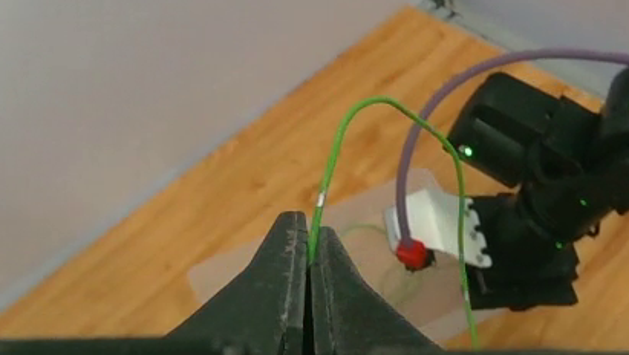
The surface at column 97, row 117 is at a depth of 71 cm.
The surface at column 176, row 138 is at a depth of 82 cm.
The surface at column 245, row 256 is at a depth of 76 cm.
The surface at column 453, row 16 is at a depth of 105 cm.
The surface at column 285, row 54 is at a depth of 88 cm.
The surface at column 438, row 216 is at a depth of 52 cm.
